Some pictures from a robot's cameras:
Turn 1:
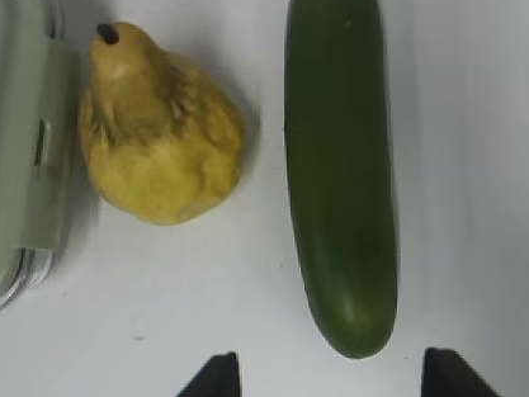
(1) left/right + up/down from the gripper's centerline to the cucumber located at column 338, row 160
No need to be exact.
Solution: Right: 7mm; up: 6mm.
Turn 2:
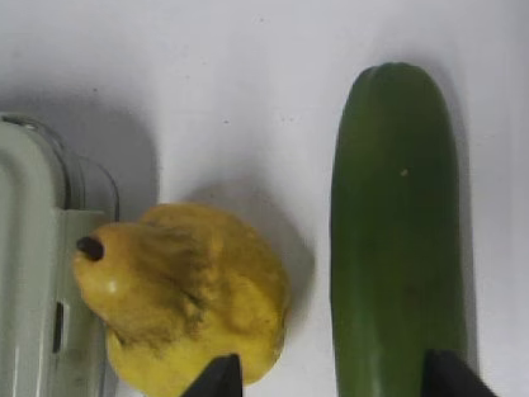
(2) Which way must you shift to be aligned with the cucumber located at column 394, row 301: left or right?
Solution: Right.
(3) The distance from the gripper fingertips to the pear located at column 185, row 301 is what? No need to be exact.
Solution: 91mm.
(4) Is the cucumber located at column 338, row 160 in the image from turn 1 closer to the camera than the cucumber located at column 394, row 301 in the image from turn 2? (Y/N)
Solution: N.
